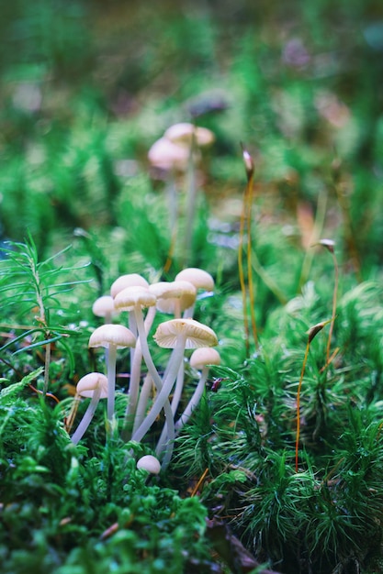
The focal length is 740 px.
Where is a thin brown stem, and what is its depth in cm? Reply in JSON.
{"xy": [298, 404], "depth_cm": 16.5}
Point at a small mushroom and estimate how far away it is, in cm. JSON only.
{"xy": [178, 343], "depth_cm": 16.1}
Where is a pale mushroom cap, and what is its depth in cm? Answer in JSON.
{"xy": [185, 330], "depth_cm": 15.9}
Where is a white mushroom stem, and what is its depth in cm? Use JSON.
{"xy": [153, 377], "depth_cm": 16.5}
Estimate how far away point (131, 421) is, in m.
0.165
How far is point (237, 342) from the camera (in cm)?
19.4
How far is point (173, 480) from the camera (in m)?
0.165
